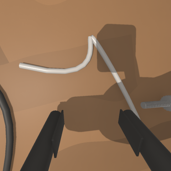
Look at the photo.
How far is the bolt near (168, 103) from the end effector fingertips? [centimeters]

9.5cm in a straight line.

